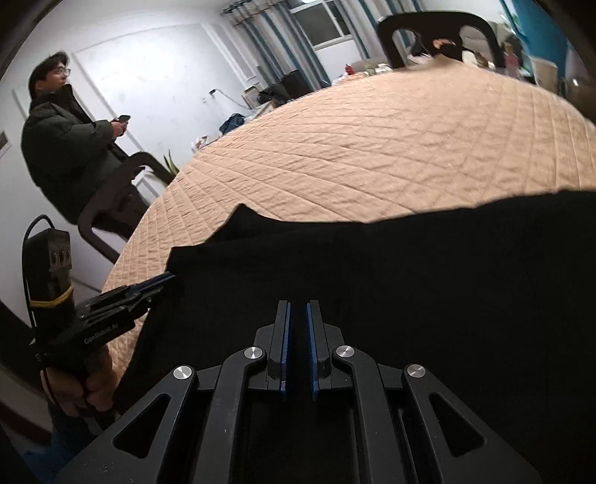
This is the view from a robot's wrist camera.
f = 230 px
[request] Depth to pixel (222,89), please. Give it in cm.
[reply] Approximately 230.7 cm.
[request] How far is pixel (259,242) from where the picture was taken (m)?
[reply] Approximately 0.176 m.
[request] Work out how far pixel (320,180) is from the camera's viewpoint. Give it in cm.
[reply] Approximately 22.2 cm.
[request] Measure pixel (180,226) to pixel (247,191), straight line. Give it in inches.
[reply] Approximately 5.2 in.
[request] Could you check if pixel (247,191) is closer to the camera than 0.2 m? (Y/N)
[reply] N.
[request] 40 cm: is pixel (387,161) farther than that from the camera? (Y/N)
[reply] N.
